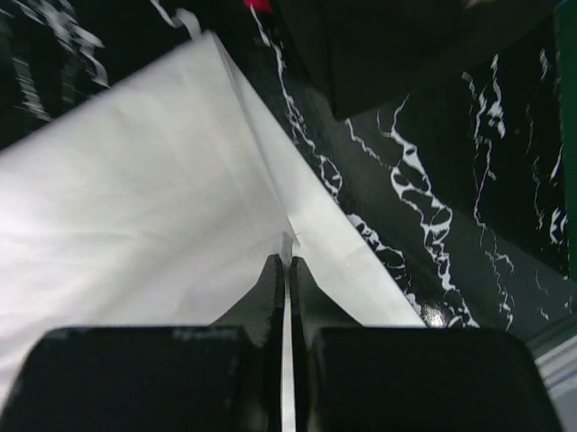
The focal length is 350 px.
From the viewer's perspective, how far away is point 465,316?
1.039 ft

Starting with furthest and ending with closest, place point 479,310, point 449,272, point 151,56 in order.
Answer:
point 479,310 > point 449,272 > point 151,56

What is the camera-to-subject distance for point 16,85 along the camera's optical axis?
163mm

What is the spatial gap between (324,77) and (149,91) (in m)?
0.09

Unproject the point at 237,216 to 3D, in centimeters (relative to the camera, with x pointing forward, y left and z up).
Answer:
(21.5, 3.3, 0.2)

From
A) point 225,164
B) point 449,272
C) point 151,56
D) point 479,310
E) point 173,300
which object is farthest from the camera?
point 479,310

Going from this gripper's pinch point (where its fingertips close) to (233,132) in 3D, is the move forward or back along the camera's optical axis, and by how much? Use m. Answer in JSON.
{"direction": "forward", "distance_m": 0.045}

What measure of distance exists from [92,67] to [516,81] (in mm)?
254

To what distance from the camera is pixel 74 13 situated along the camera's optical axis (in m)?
0.16

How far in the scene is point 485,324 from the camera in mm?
330

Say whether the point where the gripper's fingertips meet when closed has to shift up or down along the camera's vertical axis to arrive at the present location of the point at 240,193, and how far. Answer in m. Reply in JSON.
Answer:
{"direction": "up", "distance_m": 0.035}

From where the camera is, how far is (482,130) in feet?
0.79

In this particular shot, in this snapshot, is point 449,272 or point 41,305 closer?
point 41,305

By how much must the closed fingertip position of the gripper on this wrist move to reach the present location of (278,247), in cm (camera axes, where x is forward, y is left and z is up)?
(8.4, 0.7, 0.1)

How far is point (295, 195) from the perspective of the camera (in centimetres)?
22.2

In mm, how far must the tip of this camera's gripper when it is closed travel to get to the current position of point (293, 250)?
89

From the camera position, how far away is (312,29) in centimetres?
12.8

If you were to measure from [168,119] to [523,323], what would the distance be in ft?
1.21

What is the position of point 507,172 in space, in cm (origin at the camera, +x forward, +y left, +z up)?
(26.1, -16.1, 3.6)

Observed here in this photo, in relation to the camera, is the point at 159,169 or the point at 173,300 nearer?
the point at 159,169

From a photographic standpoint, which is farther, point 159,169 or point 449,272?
point 449,272

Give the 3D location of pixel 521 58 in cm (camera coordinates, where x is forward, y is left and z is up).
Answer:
(22.6, -14.9, 10.5)

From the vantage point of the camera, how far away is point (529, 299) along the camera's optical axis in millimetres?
332

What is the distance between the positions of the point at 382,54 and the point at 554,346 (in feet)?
1.33

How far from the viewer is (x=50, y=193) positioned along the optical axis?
0.18 m

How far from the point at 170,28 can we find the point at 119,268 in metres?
0.14

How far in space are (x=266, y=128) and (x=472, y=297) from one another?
9.36 inches
